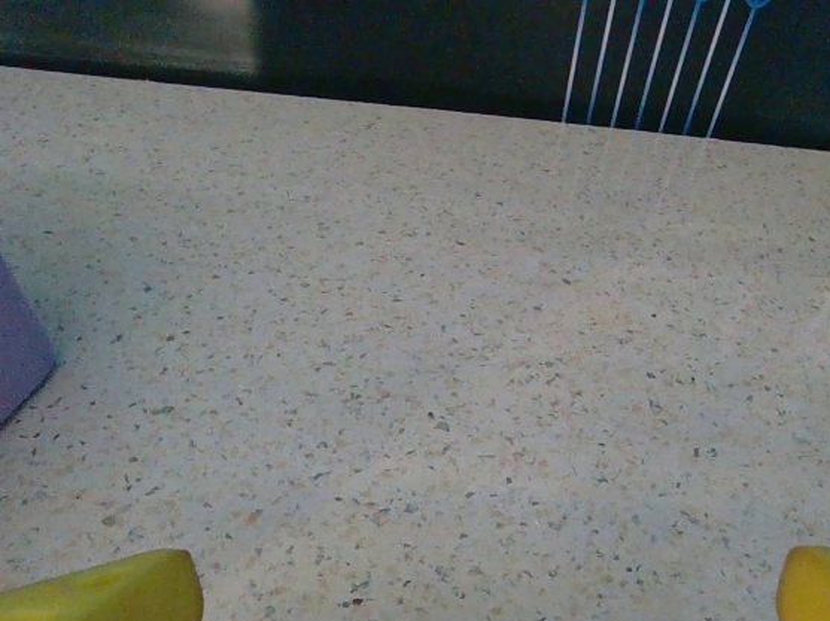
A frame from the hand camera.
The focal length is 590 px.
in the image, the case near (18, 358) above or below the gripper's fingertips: Above.
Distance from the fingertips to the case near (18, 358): 20 cm.
